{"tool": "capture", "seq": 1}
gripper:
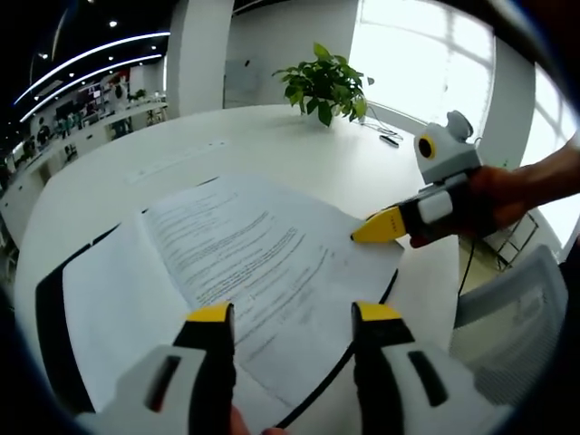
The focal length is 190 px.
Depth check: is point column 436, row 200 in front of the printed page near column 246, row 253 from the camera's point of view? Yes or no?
Yes
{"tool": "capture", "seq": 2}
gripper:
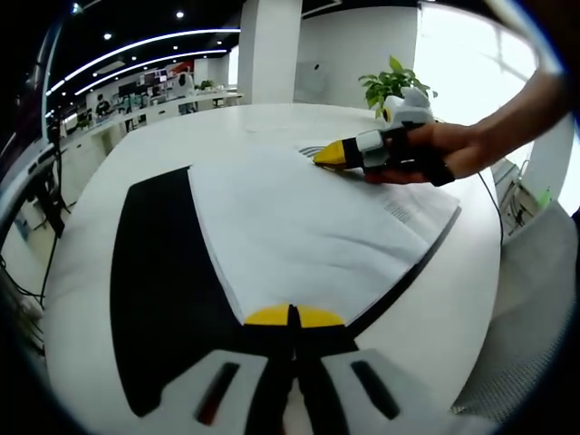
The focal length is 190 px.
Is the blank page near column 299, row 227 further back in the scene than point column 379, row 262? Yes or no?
Yes
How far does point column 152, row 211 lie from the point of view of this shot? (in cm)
Around 18.8 cm
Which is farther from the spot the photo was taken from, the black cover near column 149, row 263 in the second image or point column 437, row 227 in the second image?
Point column 437, row 227 in the second image
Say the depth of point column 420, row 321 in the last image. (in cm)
Around 11.0 cm
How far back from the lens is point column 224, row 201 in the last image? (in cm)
Around 20.7 cm
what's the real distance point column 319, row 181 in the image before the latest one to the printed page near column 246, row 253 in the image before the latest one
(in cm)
Around 21.6 cm
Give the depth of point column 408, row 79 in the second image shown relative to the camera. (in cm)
Around 59.6 cm
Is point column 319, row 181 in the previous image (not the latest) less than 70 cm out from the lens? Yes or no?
Yes
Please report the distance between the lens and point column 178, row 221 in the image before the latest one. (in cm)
Around 21.7 cm
